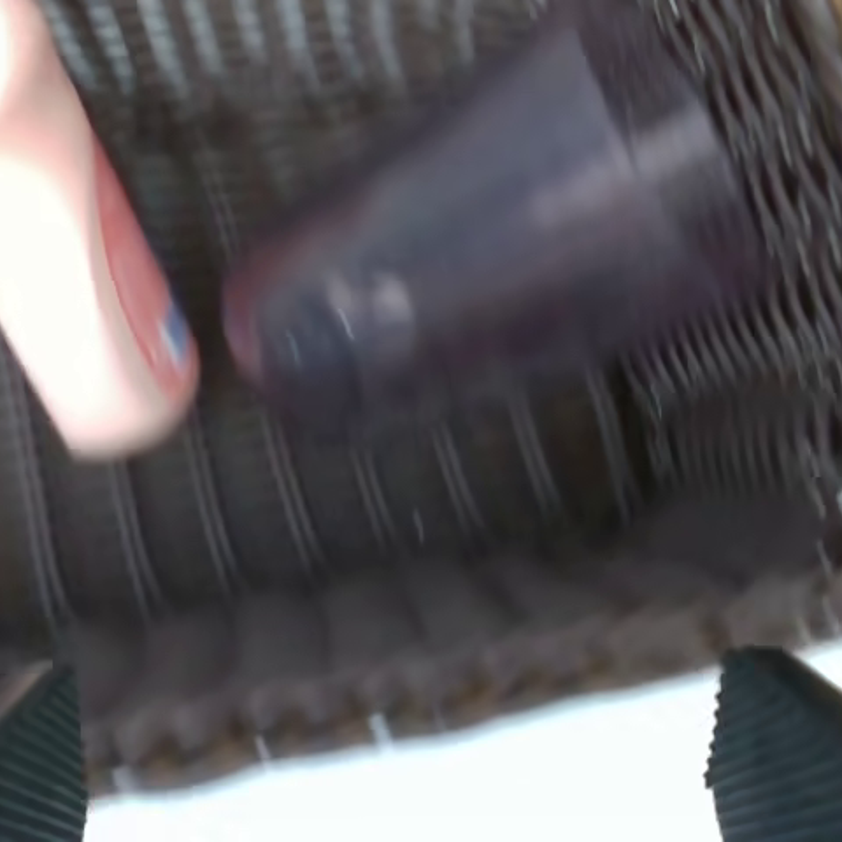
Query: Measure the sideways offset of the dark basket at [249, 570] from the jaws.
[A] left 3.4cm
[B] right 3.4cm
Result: [A]
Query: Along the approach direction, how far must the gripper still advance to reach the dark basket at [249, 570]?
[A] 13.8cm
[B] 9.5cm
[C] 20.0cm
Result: [A]
